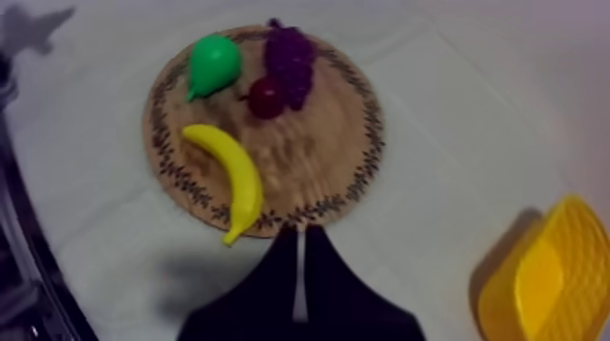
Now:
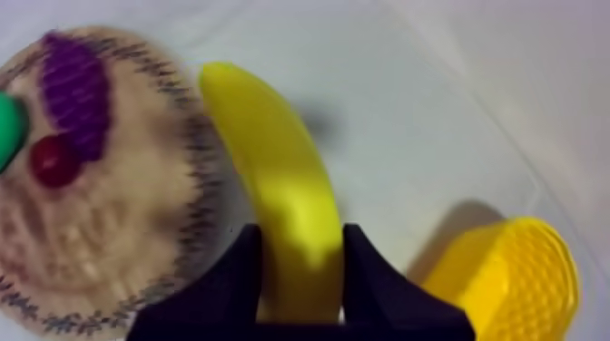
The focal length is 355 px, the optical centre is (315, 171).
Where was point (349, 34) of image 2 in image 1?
[457, 82]
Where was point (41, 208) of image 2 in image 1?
[239, 129]
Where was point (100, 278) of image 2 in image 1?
[282, 188]
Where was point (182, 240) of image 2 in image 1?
[356, 174]
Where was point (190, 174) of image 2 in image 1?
[366, 134]
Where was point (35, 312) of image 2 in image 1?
[208, 201]
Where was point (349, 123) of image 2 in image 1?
[458, 133]
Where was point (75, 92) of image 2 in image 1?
[301, 57]
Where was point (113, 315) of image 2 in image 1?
[287, 216]
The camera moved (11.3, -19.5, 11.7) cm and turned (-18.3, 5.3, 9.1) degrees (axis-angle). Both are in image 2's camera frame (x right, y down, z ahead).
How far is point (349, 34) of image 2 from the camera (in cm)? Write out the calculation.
In image 1: (457, 82)
Lens distortion: too large to triangulate
Depth by eye ≈ 36.1 cm
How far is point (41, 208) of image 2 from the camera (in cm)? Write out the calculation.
In image 1: (239, 129)
Lens distortion: too large to triangulate
Depth by eye ≈ 25.9 cm
